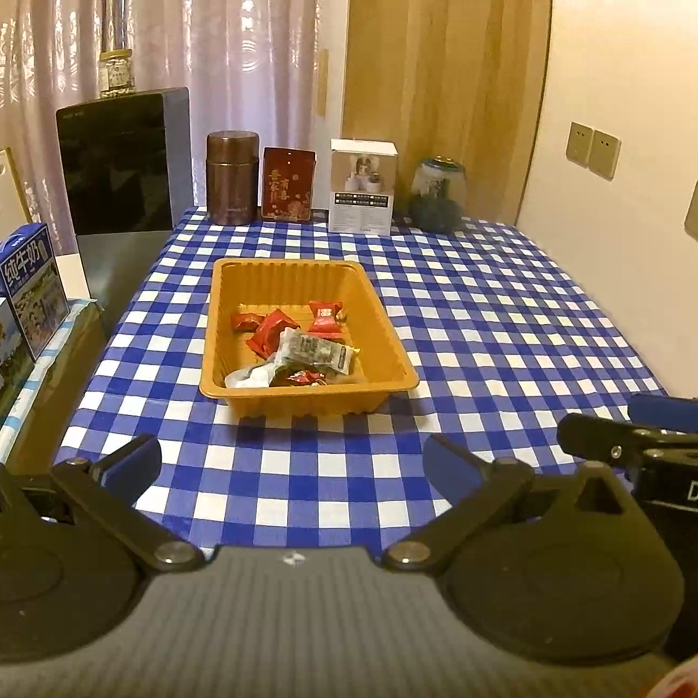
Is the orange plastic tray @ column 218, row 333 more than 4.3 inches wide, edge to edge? Yes.
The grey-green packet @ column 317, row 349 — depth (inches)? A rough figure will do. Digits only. 18
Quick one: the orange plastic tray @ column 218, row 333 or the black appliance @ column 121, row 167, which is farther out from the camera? black appliance
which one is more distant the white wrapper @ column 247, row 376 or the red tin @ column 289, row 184 red tin
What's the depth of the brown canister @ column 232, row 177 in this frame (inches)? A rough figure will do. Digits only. 30
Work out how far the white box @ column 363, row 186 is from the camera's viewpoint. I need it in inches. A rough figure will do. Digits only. 30
